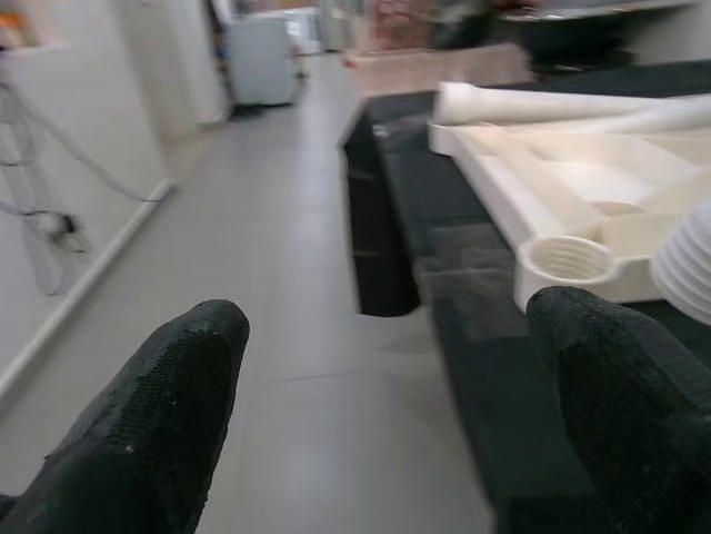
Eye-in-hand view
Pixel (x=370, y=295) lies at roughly 113 cm from the camera.
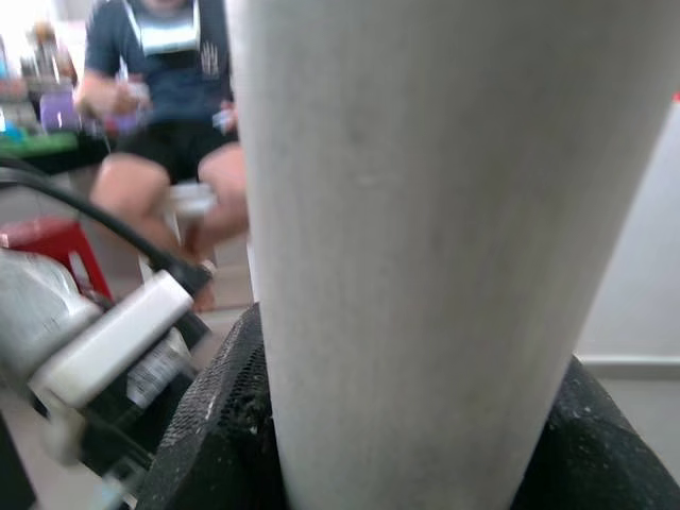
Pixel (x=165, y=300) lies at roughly 12 cm from the camera.
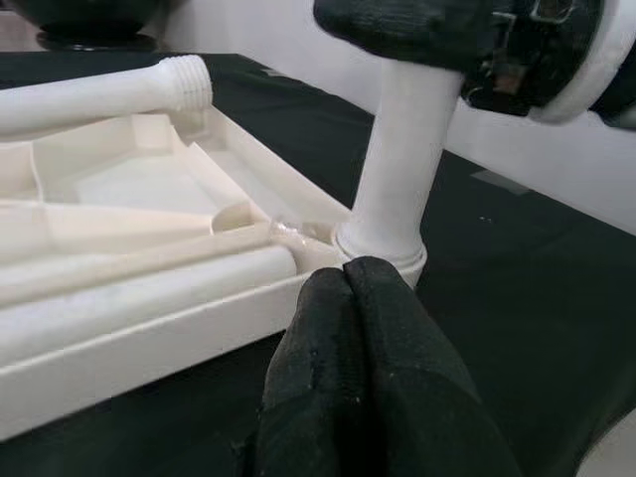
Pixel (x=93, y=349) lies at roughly 16 cm from the camera.
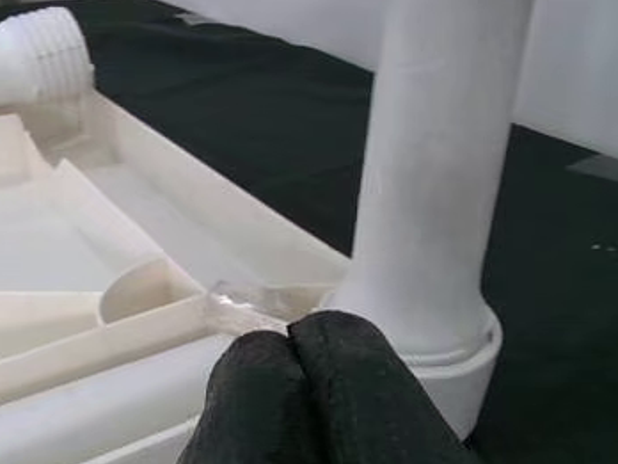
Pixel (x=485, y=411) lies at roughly 26 cm from the camera.
